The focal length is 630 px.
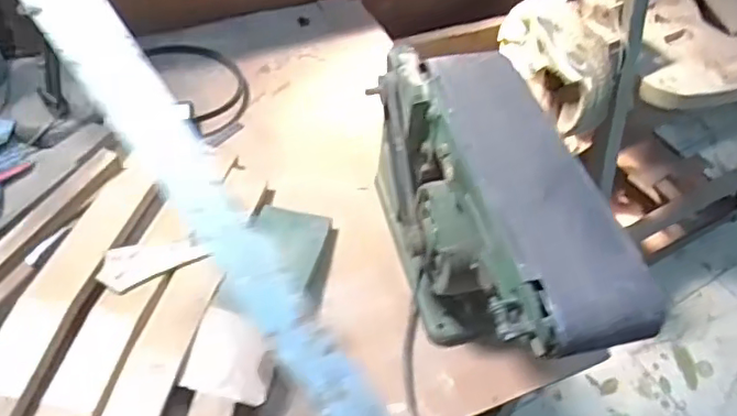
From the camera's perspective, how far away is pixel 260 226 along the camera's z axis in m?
0.875

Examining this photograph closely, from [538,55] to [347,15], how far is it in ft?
1.276

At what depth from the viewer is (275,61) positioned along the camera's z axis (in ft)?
3.772

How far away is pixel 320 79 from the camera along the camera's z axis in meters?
1.127

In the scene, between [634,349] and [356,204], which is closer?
[356,204]

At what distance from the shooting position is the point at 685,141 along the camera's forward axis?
203.9 centimetres

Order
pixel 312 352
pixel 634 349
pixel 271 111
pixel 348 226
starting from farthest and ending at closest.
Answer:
pixel 634 349
pixel 271 111
pixel 348 226
pixel 312 352

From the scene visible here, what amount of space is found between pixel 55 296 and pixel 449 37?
3.130 ft

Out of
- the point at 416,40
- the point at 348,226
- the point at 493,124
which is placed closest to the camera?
the point at 493,124

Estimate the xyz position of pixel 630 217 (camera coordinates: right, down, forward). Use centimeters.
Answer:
(77.0, 2.7, 185.5)

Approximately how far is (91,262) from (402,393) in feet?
1.386

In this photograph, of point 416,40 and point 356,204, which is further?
point 416,40

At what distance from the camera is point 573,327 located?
1.856 feet

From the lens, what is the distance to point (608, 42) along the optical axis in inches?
44.72

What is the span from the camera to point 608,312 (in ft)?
1.881

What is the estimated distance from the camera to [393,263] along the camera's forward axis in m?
0.901

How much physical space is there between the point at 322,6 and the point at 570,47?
0.497 m

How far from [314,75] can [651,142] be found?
1081 millimetres

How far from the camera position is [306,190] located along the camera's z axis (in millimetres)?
974

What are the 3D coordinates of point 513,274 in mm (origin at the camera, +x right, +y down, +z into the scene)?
(139, 64, 605)

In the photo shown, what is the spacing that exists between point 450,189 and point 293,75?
1.677 ft

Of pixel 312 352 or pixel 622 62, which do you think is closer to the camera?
pixel 312 352

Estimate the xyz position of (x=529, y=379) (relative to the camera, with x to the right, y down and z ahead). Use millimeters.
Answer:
(203, 215, 795)
